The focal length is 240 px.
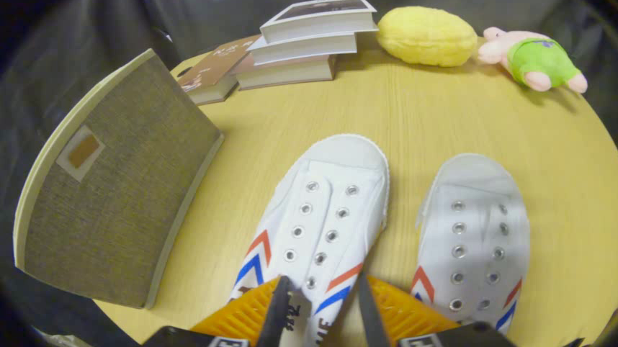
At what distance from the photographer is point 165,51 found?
0.732 m

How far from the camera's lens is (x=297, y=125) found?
0.293m

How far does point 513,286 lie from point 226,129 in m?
0.383

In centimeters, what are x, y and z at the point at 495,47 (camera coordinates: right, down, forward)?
(28.5, -24.4, 23.1)

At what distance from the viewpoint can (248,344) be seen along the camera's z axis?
2.42 inches

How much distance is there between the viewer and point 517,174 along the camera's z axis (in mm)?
171

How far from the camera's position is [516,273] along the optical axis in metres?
0.091

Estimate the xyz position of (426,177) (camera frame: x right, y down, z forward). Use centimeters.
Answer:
(11.0, 0.3, 20.3)

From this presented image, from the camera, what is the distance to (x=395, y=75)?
12.42 inches

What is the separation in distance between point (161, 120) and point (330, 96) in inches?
8.69

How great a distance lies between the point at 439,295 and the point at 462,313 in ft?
0.070

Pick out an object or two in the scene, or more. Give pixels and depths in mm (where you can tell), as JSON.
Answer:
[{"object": "storage box", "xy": [110, 188]}, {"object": "wooden table", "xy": [409, 116], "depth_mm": 254}, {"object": "yellow cushion", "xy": [427, 36], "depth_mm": 256}, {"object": "plush toy", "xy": [536, 59]}]

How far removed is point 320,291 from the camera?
0.135 meters

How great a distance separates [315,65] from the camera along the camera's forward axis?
1.070ft

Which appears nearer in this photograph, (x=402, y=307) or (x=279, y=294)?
(x=402, y=307)

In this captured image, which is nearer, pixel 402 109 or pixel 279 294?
pixel 279 294

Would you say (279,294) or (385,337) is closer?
(385,337)

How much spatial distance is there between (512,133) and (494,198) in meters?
0.151
